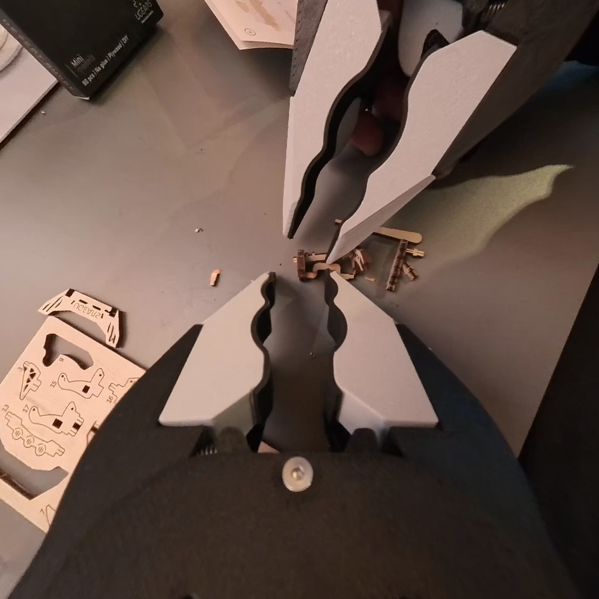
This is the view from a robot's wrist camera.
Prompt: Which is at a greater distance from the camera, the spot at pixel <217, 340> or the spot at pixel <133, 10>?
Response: the spot at pixel <133, 10>

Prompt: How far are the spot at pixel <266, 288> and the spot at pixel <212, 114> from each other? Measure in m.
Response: Roughly 0.154 m.

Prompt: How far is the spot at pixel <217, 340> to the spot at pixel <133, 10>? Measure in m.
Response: ~0.261 m

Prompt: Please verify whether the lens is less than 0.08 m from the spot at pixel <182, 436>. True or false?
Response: True

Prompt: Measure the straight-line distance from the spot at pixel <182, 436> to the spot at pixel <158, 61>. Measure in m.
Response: My estimate is 0.272 m.

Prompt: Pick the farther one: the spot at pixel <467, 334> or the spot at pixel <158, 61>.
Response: That would be the spot at pixel <158, 61>.

